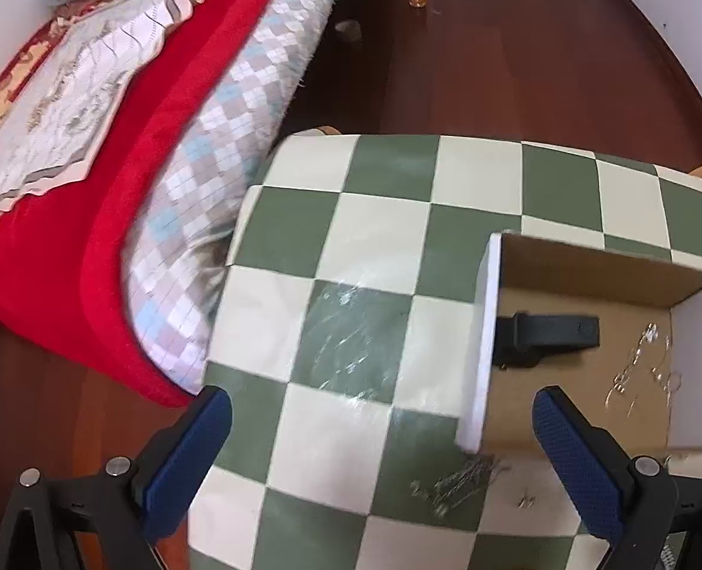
Q: Who's farther from the camera here, the surface at (179,334) or the surface at (555,282)?
A: the surface at (179,334)
Q: The surface at (175,328) is how far from the camera? No need to be exact.
A: roughly 29 cm
Q: Depth to the surface at (226,302), please. No need to be exact.
A: roughly 29 cm
Q: I want the depth gap: how far behind the surface at (429,420) is the surface at (161,352)? No need to be exact.
A: roughly 7 cm
Q: From where this photo was taken, how far away is the surface at (548,152)? No need to be exact.
A: roughly 28 cm
Q: Compute the norm of the vector from the surface at (548,152) to the surface at (175,328). No need to be exact.
A: roughly 37 cm
